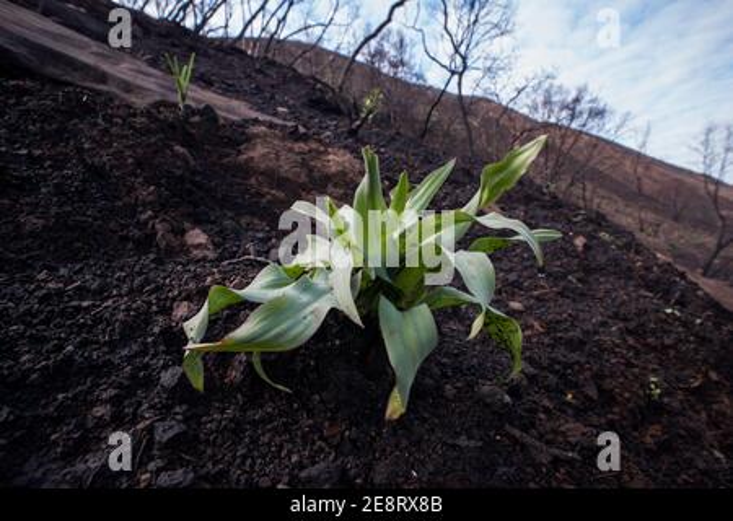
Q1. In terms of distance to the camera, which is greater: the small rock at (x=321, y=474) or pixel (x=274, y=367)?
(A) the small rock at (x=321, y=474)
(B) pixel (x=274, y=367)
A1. B

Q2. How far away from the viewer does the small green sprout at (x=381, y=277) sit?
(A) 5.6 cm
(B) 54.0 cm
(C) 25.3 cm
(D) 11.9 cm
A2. B

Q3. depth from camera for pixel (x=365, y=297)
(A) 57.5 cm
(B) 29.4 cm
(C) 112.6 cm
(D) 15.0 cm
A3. A

